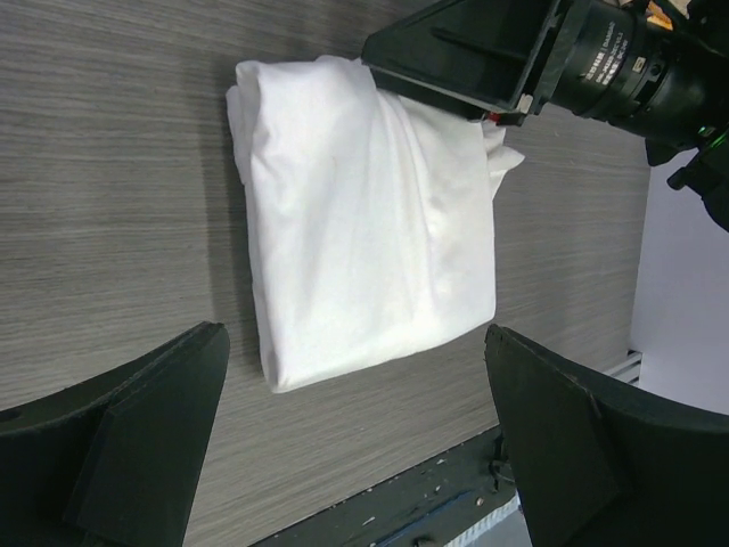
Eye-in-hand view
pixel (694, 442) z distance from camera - 0.056m.
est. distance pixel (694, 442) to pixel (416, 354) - 0.341m.
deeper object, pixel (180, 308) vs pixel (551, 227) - Pixel (551, 227).
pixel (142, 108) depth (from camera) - 0.232m.
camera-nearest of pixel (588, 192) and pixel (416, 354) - Pixel (416, 354).
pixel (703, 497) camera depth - 0.058m.
